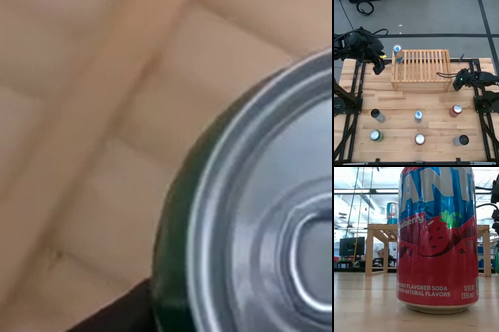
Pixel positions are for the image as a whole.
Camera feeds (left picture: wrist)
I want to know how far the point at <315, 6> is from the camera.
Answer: 211 millimeters
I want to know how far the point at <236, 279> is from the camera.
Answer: 76 millimeters
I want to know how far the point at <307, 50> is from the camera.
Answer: 207 millimeters
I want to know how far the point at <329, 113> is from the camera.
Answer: 80 millimeters
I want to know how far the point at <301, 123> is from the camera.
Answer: 80 millimeters
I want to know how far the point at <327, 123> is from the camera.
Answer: 80 millimeters
